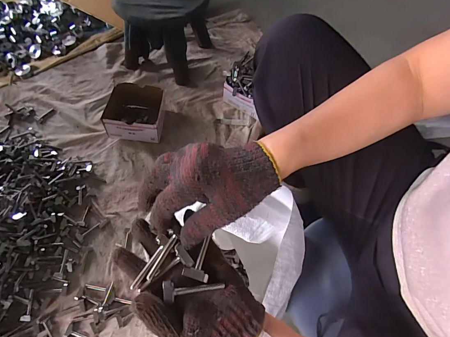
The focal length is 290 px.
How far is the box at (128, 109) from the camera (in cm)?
82.1
